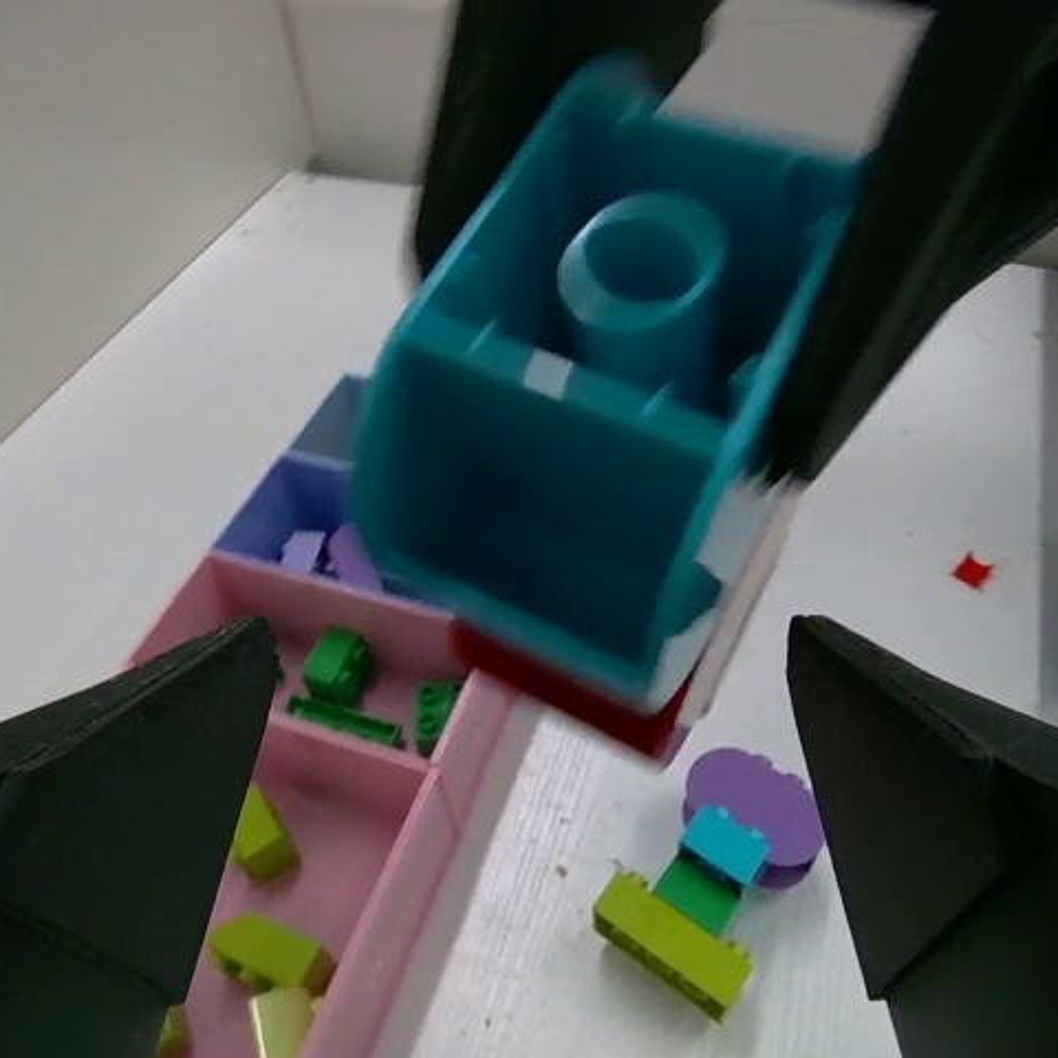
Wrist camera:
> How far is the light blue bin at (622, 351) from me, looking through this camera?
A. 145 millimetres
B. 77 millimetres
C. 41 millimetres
B
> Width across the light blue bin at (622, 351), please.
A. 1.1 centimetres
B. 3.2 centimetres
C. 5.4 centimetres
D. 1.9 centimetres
B
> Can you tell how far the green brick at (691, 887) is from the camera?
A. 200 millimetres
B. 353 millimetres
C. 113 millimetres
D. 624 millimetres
B
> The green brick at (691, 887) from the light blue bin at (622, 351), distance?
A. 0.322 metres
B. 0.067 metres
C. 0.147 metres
A
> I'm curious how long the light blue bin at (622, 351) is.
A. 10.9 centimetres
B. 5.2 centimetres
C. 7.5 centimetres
B
